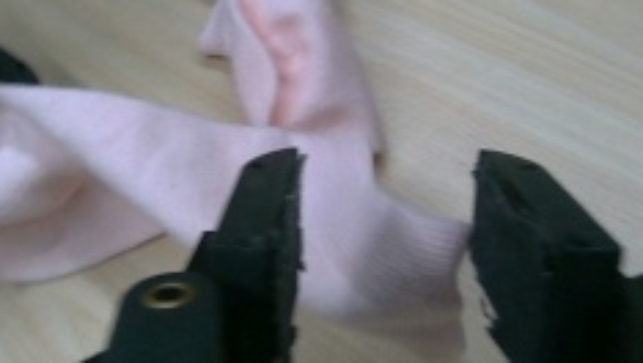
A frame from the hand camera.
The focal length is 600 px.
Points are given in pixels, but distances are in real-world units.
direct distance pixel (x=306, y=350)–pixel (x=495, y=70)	10 cm
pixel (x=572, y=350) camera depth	7 cm
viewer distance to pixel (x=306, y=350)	16 cm
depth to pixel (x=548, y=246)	7 cm
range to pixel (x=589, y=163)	17 cm
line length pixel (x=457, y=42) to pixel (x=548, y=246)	14 cm
